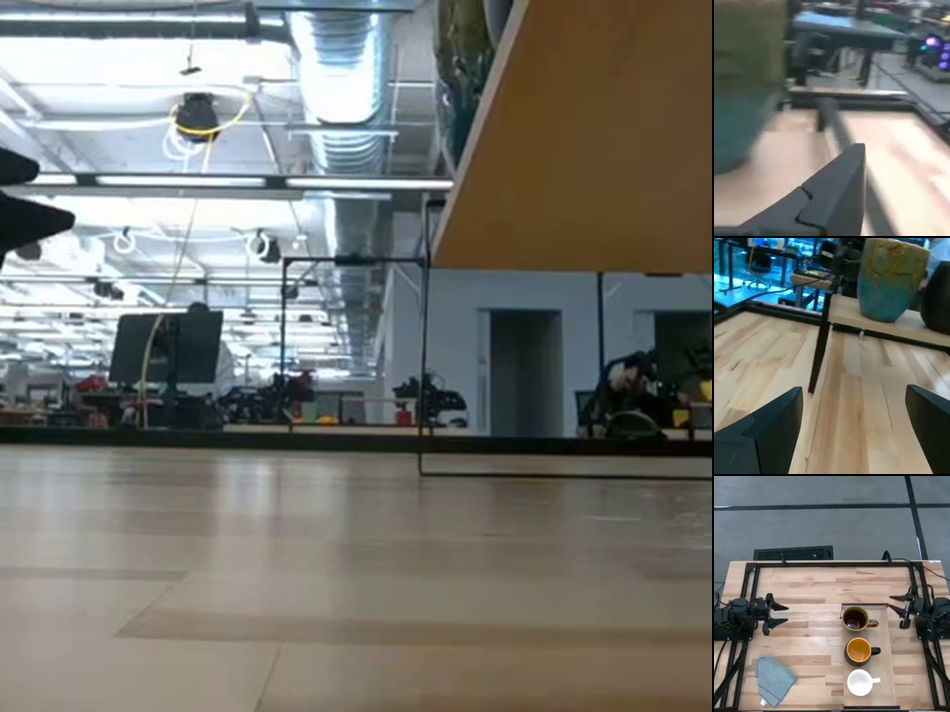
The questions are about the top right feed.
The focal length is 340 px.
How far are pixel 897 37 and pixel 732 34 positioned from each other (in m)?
1.213

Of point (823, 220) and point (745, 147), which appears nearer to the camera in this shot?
point (823, 220)

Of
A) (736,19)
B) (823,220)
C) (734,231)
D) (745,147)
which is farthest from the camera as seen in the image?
(745,147)

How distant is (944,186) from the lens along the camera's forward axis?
517 millimetres

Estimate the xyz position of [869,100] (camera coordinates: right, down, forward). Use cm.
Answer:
(10.0, -4.5, 85.8)

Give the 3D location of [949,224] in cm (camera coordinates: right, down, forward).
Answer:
(15.5, 14.1, 43.2)

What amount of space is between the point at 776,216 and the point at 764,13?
5.96 inches

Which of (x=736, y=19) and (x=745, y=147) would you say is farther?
(x=745, y=147)

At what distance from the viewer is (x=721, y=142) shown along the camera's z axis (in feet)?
0.733

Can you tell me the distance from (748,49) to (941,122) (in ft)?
2.006

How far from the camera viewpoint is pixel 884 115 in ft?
2.557

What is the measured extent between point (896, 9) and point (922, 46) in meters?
0.850

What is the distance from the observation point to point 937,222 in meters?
0.437

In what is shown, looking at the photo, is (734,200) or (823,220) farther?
(734,200)

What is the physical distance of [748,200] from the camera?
219 mm

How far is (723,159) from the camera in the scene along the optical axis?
23.4 centimetres

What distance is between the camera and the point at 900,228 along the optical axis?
0.421 meters

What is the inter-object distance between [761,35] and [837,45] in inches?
45.69

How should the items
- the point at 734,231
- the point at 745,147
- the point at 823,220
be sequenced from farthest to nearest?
the point at 745,147, the point at 823,220, the point at 734,231

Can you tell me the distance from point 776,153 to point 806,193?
0.199m

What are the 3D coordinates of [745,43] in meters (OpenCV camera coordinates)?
(-0.047, -0.042, 0.194)

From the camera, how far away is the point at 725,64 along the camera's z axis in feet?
0.638

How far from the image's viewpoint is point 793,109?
751 mm
